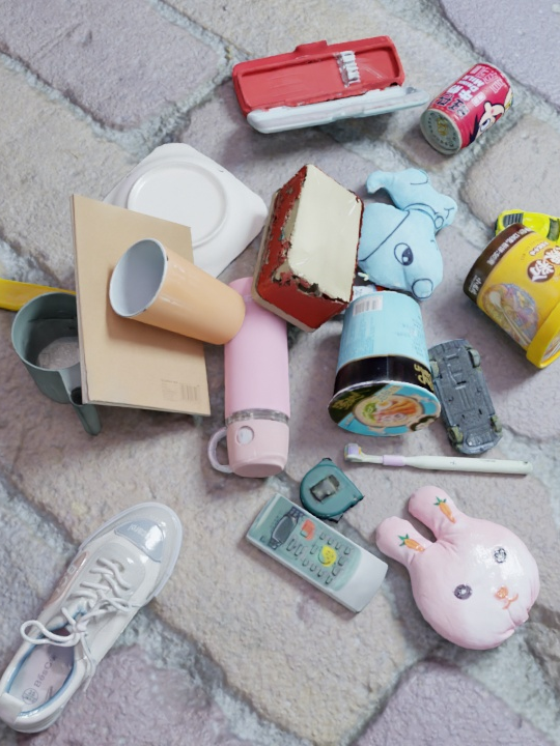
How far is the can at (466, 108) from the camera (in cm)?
108.7
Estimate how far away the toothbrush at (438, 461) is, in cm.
95.9
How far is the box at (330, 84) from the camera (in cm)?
109.7
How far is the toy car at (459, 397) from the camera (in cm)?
97.7
